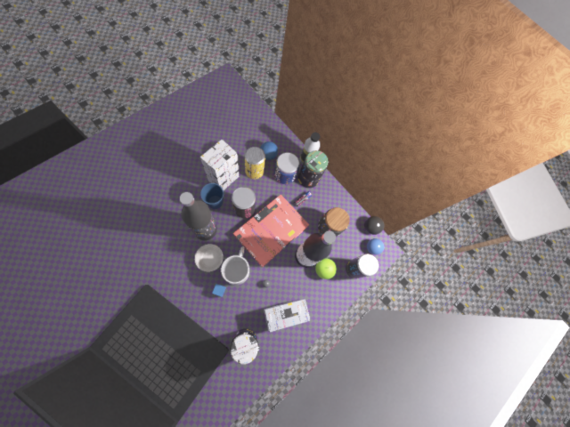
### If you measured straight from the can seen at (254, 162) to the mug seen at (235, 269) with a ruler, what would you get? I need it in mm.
352 mm.

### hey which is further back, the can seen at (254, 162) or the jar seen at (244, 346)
The can.

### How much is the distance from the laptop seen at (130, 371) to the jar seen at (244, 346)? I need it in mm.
350 mm.

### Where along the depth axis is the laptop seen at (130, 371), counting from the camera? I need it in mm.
783 mm.

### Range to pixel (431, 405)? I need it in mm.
735 mm.

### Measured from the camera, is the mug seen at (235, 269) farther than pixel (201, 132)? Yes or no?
No.

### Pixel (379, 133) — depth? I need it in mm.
1197 mm.

